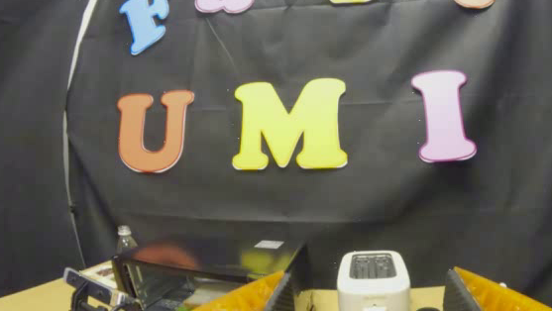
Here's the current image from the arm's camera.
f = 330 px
The point at (396, 12) has a depth from the camera of 34.5 in.
The point at (551, 62) has a depth from the camera of 27.2 in.
The point at (167, 196) has a depth from the camera of 39.6 in.
The point at (302, 68) has a depth from the camera of 38.0 in.
